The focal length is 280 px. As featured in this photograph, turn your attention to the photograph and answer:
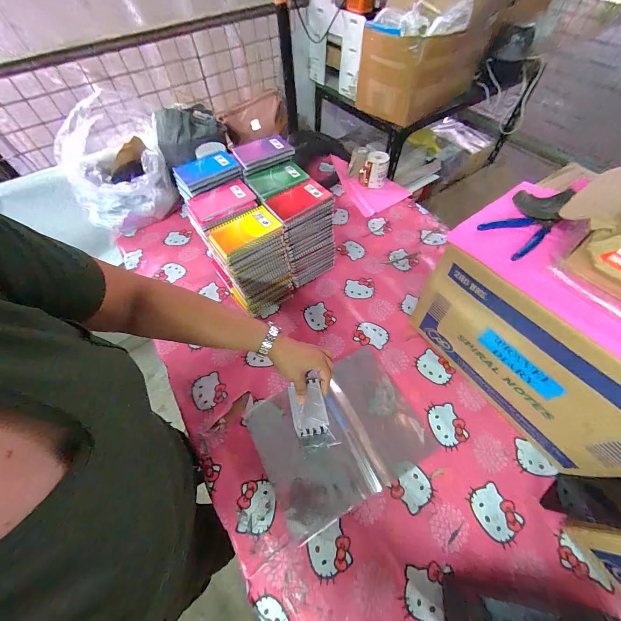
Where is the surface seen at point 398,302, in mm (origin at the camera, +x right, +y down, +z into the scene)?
(234, -20, 733)

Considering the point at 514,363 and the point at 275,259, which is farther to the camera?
the point at 275,259

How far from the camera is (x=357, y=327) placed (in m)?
0.700

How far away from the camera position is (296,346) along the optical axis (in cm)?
45.7

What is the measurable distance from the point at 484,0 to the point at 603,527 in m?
1.156

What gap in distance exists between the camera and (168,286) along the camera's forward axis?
0.402 metres

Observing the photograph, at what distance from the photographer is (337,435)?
56.6cm

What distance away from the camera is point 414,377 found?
632 mm

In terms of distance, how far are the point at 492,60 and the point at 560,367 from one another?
1276 millimetres

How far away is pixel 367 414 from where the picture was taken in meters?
0.591

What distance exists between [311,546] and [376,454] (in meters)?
0.190

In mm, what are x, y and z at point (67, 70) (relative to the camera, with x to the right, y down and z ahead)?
(-648, -641, 736)

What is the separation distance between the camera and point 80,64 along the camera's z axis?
745mm

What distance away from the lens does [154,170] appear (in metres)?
0.842

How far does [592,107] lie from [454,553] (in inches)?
69.65

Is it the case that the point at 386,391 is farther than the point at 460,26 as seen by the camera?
No

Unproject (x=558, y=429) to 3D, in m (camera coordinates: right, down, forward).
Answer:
(0.425, 0.204, 0.472)

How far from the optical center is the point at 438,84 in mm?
839

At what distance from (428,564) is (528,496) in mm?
220

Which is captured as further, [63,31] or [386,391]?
[63,31]

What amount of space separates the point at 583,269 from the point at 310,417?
1.406 feet

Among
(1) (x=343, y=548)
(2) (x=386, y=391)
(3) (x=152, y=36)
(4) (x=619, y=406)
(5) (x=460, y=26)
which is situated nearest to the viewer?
(4) (x=619, y=406)

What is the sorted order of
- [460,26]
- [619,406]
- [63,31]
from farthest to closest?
[63,31] > [460,26] > [619,406]
